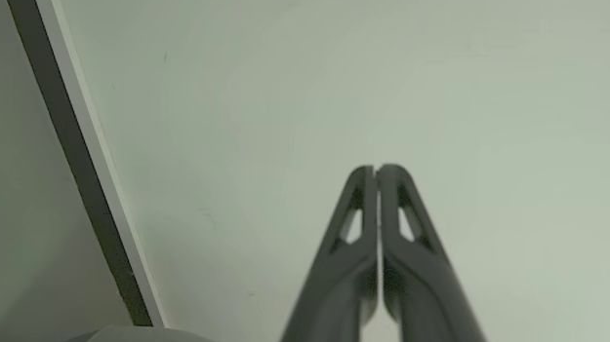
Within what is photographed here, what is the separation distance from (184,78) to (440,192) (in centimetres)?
43.1

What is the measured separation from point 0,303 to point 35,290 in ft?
0.226

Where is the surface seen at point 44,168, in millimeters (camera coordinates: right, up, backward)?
(-391, 6, -769)

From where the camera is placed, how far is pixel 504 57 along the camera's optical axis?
61.2 centimetres

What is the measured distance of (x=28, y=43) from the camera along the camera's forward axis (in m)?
0.701

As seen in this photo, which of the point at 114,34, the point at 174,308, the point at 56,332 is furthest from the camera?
the point at 174,308

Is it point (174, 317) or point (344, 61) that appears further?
point (174, 317)

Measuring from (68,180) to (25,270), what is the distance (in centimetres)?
15.5

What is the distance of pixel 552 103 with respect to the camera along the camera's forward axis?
63.9 centimetres

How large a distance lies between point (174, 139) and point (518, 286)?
0.658 m

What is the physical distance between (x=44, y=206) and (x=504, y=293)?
0.792m

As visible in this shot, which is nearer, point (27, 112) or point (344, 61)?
point (344, 61)

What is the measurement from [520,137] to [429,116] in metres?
0.143

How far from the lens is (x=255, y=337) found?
1039 mm

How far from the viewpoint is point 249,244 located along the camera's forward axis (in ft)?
2.895

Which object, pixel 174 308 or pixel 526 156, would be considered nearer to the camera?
pixel 526 156

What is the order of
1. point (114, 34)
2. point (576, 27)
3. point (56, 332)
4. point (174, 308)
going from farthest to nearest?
point (174, 308) > point (56, 332) > point (114, 34) > point (576, 27)

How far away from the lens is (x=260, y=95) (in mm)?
704

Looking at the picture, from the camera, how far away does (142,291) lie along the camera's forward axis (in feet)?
3.236

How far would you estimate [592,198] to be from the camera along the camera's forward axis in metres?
0.716

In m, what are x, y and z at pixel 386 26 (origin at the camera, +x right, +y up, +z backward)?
(0.108, 0.193, -0.615)

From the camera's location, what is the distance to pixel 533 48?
0.599 m

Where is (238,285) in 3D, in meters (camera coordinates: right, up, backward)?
(-0.123, -0.220, -0.951)
